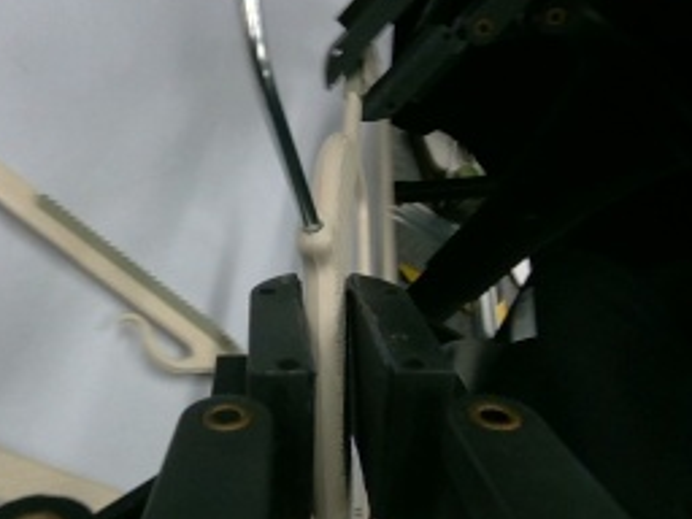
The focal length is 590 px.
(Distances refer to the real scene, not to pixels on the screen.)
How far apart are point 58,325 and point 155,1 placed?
0.545 ft

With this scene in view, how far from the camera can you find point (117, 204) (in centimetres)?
19.3

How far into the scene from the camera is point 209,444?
0.064m

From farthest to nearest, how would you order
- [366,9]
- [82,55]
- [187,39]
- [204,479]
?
[187,39]
[82,55]
[366,9]
[204,479]

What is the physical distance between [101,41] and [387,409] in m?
0.208

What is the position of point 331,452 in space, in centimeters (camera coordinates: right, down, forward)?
(-0.2, 2.8, 8.5)

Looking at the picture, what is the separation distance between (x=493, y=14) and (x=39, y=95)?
6.14 inches

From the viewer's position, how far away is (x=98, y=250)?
0.175 m

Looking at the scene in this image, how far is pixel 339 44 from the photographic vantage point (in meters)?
0.194

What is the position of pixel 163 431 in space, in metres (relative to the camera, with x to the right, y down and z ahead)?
(-0.053, 0.050, 0.164)

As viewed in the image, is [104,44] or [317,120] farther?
[317,120]

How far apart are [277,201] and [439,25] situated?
0.089 m

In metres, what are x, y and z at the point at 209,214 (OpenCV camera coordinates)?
(-0.051, -0.017, 0.216)

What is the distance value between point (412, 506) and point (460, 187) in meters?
1.549

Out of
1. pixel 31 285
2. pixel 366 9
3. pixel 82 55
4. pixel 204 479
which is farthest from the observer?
pixel 82 55

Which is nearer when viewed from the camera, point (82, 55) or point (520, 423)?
point (520, 423)

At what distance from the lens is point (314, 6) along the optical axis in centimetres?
33.9

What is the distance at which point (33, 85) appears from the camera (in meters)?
0.194

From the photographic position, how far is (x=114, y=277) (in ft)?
0.571

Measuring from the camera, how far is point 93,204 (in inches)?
7.34

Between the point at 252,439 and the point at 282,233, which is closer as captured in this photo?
the point at 252,439

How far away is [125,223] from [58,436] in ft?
0.246

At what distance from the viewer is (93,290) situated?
171 millimetres
